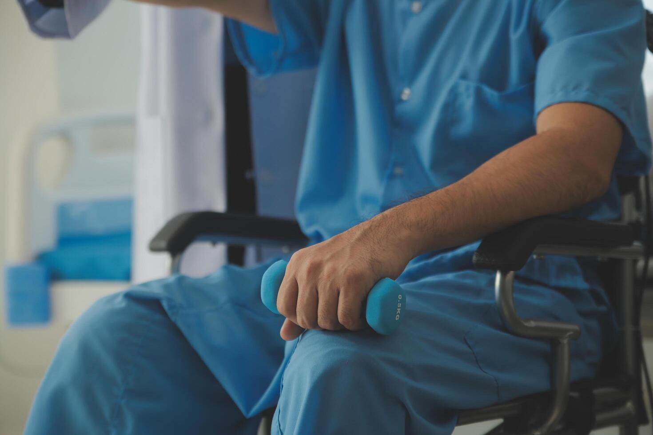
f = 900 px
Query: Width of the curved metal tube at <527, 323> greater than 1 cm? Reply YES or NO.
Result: YES.
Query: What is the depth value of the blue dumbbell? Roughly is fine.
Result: Approximately 96 cm.
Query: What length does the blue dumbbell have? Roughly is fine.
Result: Approximately 16 cm.
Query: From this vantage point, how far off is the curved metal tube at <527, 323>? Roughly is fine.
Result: Approximately 112 cm.
